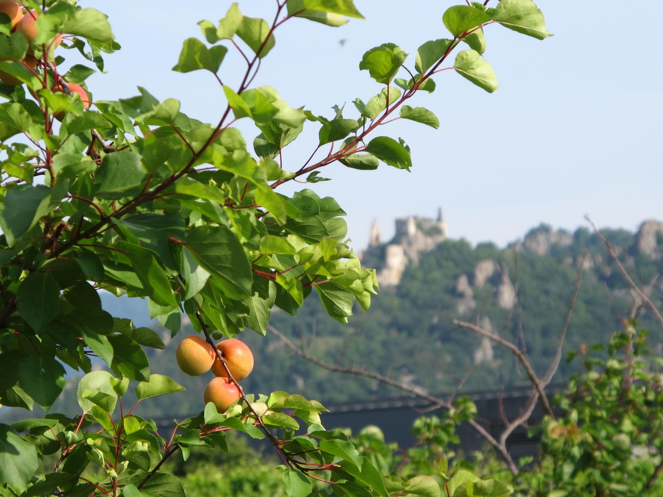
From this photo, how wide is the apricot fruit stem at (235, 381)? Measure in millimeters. 4 millimeters
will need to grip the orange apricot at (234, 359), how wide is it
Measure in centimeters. 4.2 centimeters
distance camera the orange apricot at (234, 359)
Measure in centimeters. 96.5 centimeters
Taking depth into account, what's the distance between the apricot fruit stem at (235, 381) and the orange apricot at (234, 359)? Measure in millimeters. 35 millimeters
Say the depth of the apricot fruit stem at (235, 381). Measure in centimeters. 93.5 centimeters
